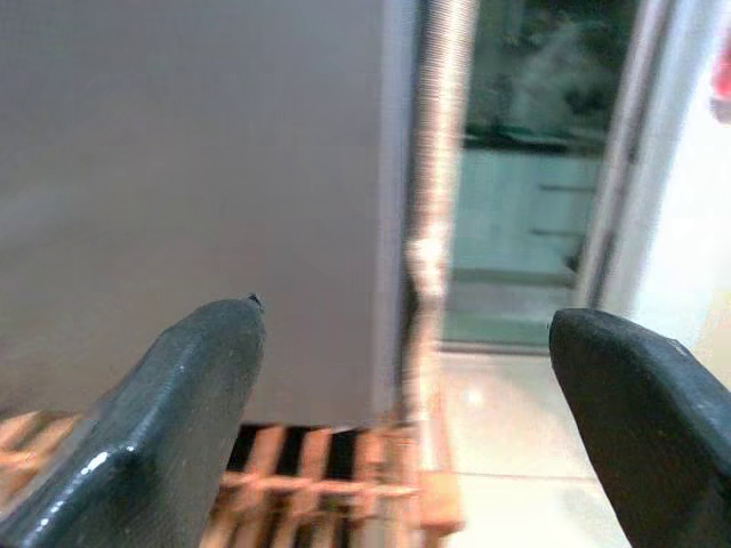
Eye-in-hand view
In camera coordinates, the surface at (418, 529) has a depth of 37 centimetres.
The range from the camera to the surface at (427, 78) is 32 centimetres.
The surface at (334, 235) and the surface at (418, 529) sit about 24 centimetres from each other.
